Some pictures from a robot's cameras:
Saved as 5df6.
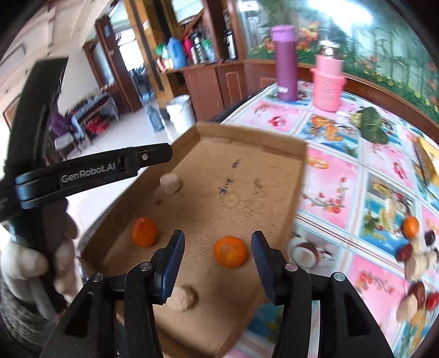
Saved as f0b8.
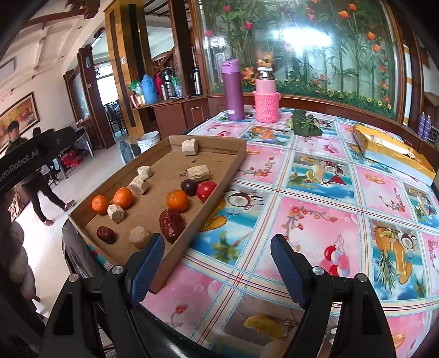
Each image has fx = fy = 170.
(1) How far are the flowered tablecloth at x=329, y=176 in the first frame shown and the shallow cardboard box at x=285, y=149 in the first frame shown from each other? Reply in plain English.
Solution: Taking depth into account, the flowered tablecloth at x=329, y=176 in the first frame shown and the shallow cardboard box at x=285, y=149 in the first frame shown are 8.0 cm apart.
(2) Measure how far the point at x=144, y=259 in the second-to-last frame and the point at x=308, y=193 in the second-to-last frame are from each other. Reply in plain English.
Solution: From the point at x=144, y=259 in the second-to-last frame to the point at x=308, y=193 in the second-to-last frame it is 22.8 cm.
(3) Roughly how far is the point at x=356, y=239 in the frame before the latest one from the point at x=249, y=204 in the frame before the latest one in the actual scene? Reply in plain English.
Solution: The 3D distance between the point at x=356, y=239 in the frame before the latest one and the point at x=249, y=204 in the frame before the latest one comes to 14.6 cm.
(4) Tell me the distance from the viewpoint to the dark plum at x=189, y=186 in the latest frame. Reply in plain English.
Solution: The depth of the dark plum at x=189, y=186 in the latest frame is 24.9 cm.
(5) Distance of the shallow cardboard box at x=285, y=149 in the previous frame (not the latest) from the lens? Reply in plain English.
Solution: The shallow cardboard box at x=285, y=149 in the previous frame (not the latest) lies at roughly 23.4 cm from the camera.
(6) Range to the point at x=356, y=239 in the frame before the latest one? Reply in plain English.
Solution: Judging by eye, the point at x=356, y=239 in the frame before the latest one is 14.5 cm from the camera.
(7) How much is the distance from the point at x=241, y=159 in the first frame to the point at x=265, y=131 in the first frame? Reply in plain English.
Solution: In the real scene, the point at x=241, y=159 in the first frame and the point at x=265, y=131 in the first frame are separated by 5.7 cm, point to point.
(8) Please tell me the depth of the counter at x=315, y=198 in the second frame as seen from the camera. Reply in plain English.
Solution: The distance from the camera to the counter at x=315, y=198 in the second frame is 22.4 cm.
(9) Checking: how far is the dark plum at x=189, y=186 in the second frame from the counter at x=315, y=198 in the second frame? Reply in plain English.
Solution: Measured point to point, the dark plum at x=189, y=186 in the second frame and the counter at x=315, y=198 in the second frame are 19.3 cm apart.
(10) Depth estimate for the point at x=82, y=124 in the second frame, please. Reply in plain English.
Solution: The distance between the lens and the point at x=82, y=124 in the second frame is 297.5 cm.
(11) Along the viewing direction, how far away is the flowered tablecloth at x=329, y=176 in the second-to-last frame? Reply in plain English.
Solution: The flowered tablecloth at x=329, y=176 in the second-to-last frame lies at roughly 21.1 cm from the camera.
